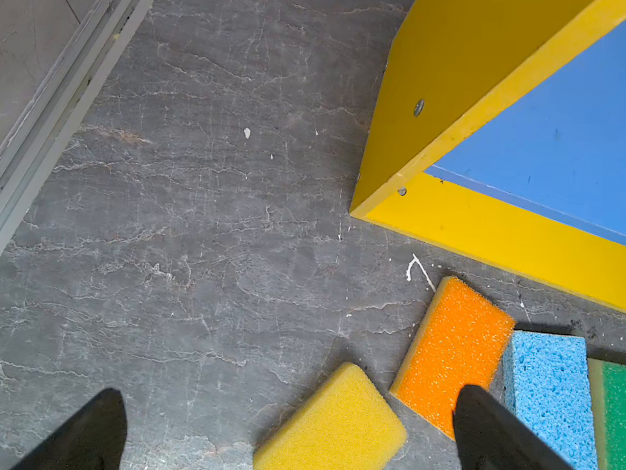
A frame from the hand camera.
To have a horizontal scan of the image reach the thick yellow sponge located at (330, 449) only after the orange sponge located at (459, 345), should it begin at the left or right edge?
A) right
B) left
A)
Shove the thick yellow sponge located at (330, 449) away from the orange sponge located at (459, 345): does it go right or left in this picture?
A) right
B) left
B)
